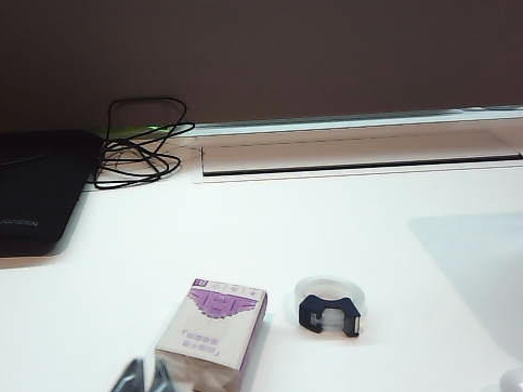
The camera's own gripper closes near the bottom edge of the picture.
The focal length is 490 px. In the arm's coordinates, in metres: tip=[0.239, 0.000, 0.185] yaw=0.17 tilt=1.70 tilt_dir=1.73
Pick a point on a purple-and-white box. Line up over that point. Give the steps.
Purple-and-white box: pixel (204, 345)
Going straight down, the gripper lands: below the image
Offset right in the image ~ 0.004 m
Offset up in the image ~ 0.163 m
Image right, in the arm's axes = (cos(yaw), sin(yaw)) = (cos(0.17), sin(0.17)) = (0.986, 0.169)
Image up, in the arm's axes = (-sin(yaw), cos(yaw)) = (-0.169, 0.986)
Move = offset right * image right + offset up * image up = 0.004 * (0.986, 0.169) + 0.163 * (-0.169, 0.986) = (-0.024, 0.161) m
New position = tip + move = (0.239, 0.000) + (-0.024, 0.161) = (0.215, 0.161) m
Length of the move = sqrt((-0.024)**2 + 0.161**2) = 0.163 m
Lined up already (within 0.02 m)? 0.163 >= 0.02, so no
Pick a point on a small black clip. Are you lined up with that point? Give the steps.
Small black clip: pixel (312, 304)
Going straight down, the gripper lands: below the image
Offset right in the image ~ 0.078 m
Offset up in the image ~ 0.210 m
Image right, in the arm's axes = (cos(yaw), sin(yaw)) = (cos(0.17), sin(0.17)) = (0.986, 0.169)
Image up, in the arm's axes = (-sin(yaw), cos(yaw)) = (-0.169, 0.986)
Move = offset right * image right + offset up * image up = 0.078 * (0.986, 0.169) + 0.210 * (-0.169, 0.986) = (0.041, 0.220) m
New position = tip + move = (0.239, 0.000) + (0.041, 0.220) = (0.280, 0.220) m
Length of the move = sqrt(0.041**2 + 0.220**2) = 0.224 m
Lined up (within 0.02 m)? 0.224 >= 0.02, so no
